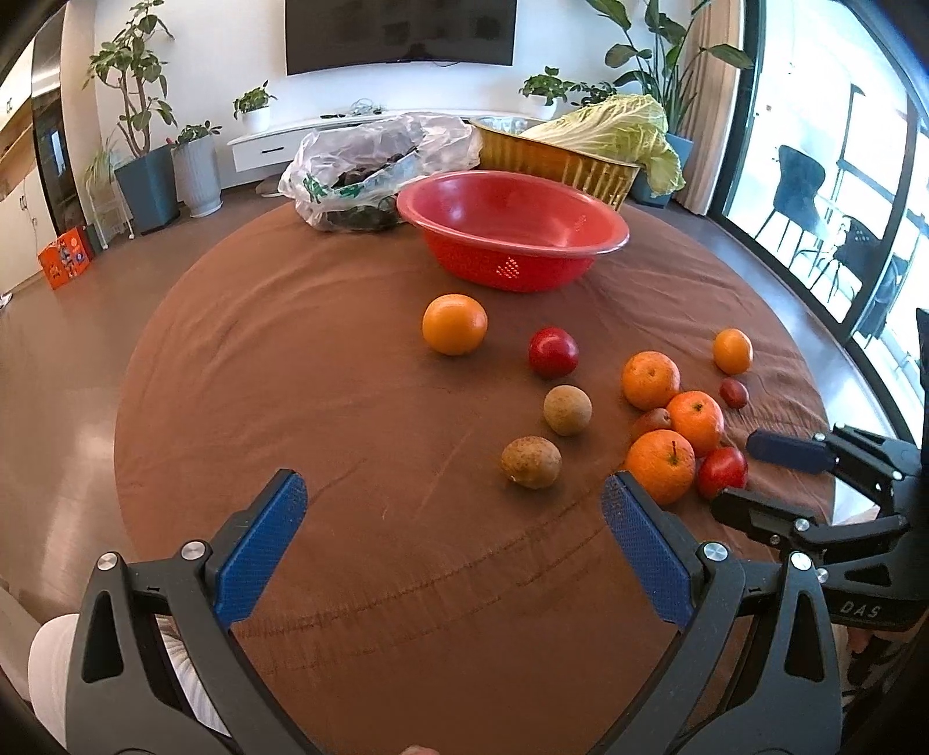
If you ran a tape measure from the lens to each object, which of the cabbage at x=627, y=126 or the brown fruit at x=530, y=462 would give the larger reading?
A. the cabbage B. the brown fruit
A
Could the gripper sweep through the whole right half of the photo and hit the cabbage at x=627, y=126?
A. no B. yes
B
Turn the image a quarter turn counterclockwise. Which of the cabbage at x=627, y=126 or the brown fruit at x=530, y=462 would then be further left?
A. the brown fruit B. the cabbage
B
